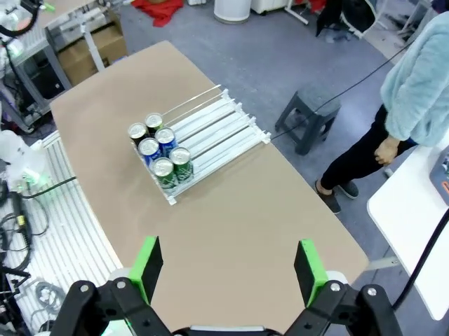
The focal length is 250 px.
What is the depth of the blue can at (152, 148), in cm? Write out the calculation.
Actual span ≈ 5.2 cm
Edges: (142, 155), (159, 144)
Apparent span = sqrt((159 - 142)^2 + (155 - 144)^2) = 20 px
Distance from the camera = focal length * actual span / apparent span = 250 * 5.2 / 20 = 65.0 cm
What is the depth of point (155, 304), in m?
0.60
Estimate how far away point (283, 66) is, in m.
2.20
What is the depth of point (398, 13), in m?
3.23
